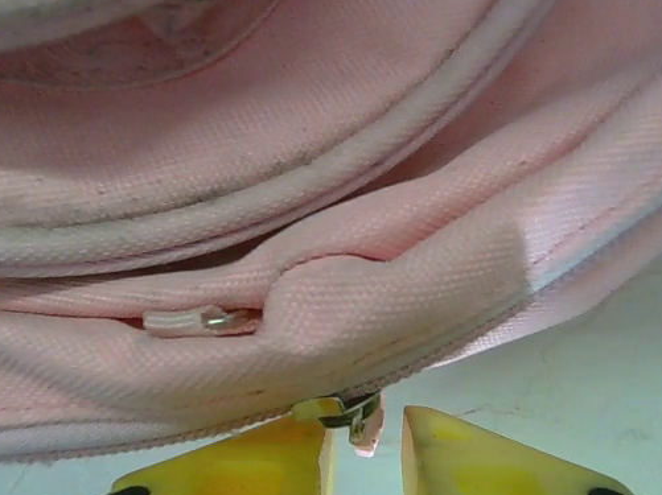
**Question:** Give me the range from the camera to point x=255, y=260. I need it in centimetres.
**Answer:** 8.1 centimetres.

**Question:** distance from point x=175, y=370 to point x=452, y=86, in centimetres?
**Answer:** Roughly 6.5 centimetres in a straight line.

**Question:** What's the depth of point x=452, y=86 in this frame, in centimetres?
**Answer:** Point x=452, y=86 sits about 8.9 centimetres away.

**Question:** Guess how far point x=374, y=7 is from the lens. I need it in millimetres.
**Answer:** 90 millimetres.

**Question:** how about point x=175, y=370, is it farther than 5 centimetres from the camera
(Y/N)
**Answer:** Y.

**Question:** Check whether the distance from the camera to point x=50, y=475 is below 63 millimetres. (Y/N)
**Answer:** N.

